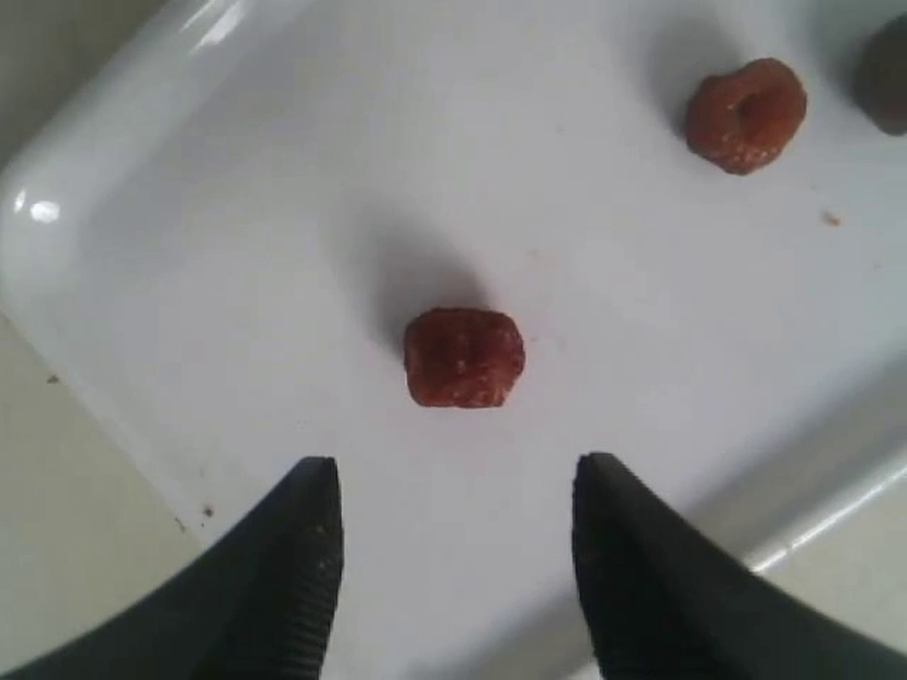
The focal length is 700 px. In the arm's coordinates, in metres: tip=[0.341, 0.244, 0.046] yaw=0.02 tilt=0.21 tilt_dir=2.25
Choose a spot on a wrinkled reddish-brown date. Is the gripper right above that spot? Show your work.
Wrinkled reddish-brown date: at (464, 354)
Going straight down, the gripper lands at: (478, 420)
Offset right in the image ≈ -0.004 m
Offset up in the image ≈ 0.017 m
Image right, in the arm's axes = (cos(yaw), sin(yaw)) = (cos(0.02), sin(0.02)) = (1.000, 0.020)
Image up, in the arm's axes = (-sin(yaw), cos(yaw)) = (-0.020, 1.000)
Move = offset right * image right + offset up * image up = -0.004 * (1.000, 0.020) + 0.017 * (-0.020, 1.000) = (-0.004, 0.017) m
Target = tip + move = (0.341, 0.244) + (-0.004, 0.017) = (0.337, 0.261) m
Distance to move = sqrt((-0.004)^2 + 0.017^2) = 0.017 m
Lined up (within 0.02 m)? 0.017 < 0.02, so yes
